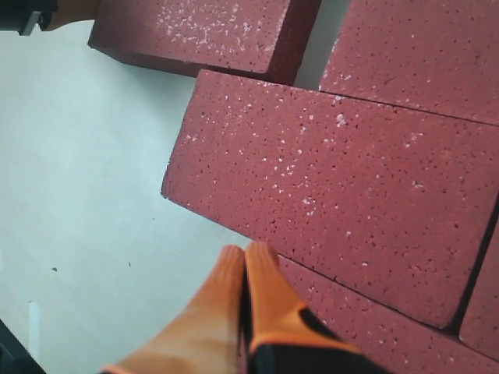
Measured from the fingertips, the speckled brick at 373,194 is 14.8 centimeters away.
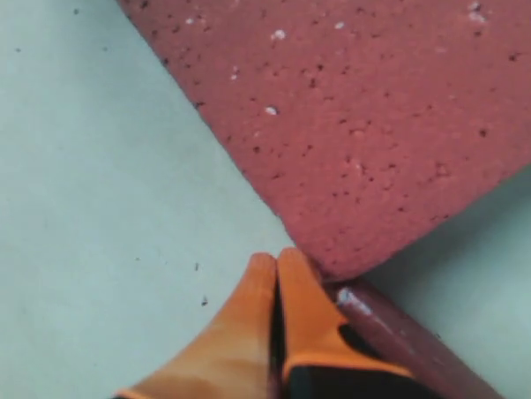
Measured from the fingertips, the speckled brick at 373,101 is 5.6 centimeters away.
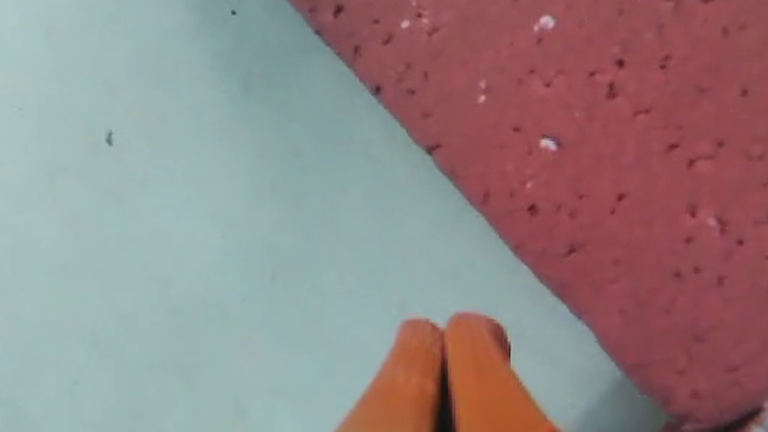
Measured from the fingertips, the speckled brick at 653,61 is 6.2 centimeters away.
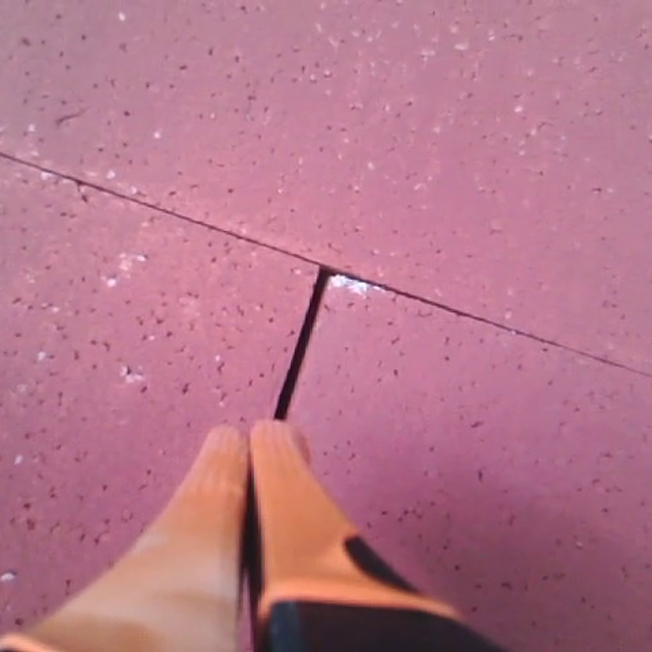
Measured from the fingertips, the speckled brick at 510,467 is 10.1 centimeters away.
